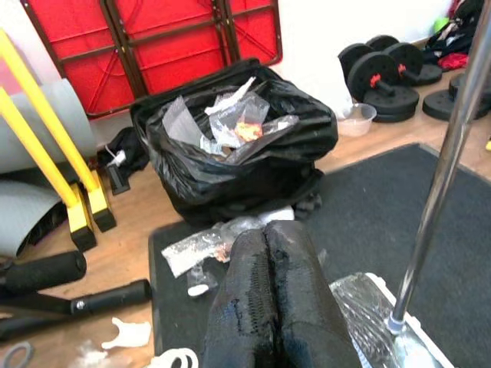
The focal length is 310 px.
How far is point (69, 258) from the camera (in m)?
0.546
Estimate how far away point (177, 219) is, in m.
0.946
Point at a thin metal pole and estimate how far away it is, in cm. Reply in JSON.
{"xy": [443, 175], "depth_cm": 33.9}
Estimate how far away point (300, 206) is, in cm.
84.4
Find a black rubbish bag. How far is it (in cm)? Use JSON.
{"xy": [210, 191], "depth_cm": 70.1}
